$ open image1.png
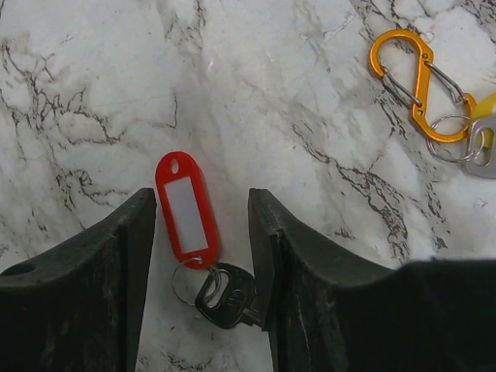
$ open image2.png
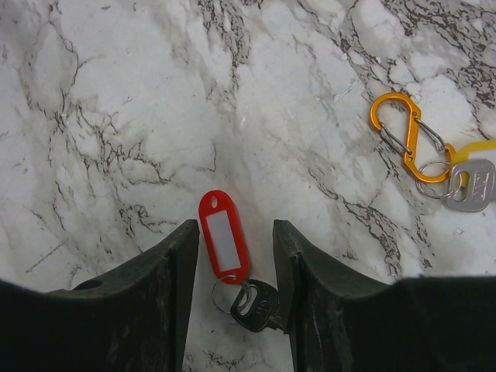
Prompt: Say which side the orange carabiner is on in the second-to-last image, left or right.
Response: right

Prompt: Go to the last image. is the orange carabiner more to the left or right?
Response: right

